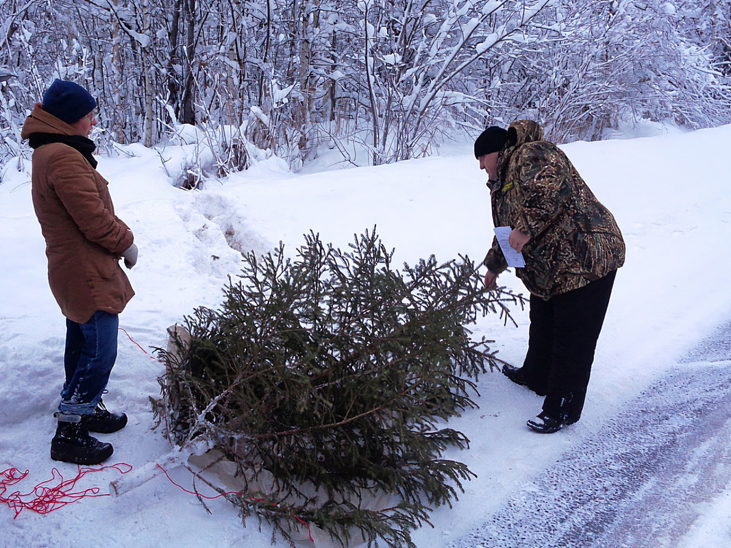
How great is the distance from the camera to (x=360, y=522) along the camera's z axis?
247 centimetres

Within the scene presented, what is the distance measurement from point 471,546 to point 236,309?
5.34 ft

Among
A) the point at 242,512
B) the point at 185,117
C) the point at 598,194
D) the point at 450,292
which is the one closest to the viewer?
the point at 242,512

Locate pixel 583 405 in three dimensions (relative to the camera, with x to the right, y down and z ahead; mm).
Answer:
(1374, 828, 3588)

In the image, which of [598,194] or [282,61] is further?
[282,61]

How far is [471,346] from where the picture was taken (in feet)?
13.4

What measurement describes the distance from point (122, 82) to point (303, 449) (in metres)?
11.1

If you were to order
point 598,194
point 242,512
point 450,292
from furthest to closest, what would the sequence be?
point 598,194 > point 450,292 > point 242,512

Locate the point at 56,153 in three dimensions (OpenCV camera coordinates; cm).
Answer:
(-144, -56, 261)

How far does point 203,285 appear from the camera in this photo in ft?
17.1

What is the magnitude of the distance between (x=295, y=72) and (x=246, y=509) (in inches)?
429

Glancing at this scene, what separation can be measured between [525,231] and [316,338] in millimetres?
1334

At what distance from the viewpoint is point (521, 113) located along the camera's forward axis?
14038mm

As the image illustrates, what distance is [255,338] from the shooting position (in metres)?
2.86

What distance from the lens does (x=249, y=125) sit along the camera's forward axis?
9.81m

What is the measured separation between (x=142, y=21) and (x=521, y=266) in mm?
9565

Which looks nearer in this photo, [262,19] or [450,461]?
[450,461]

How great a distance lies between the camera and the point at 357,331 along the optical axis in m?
2.91

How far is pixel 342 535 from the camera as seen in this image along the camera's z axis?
2.52 meters

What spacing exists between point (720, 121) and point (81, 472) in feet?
58.5

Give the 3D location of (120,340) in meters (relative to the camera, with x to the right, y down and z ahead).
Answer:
(-1.79, 0.48, 4.13)

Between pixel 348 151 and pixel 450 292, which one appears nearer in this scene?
pixel 450 292

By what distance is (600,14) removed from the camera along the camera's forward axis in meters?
12.0
